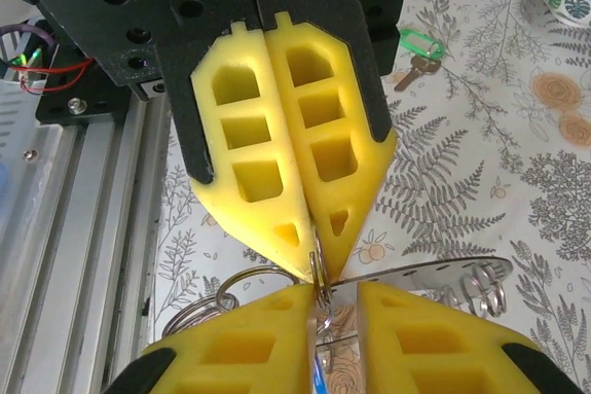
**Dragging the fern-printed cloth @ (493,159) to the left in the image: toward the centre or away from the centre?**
toward the centre

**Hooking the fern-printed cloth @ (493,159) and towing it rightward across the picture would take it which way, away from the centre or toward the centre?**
away from the centre

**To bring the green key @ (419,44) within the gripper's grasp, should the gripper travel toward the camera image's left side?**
no

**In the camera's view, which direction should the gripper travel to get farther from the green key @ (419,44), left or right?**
left

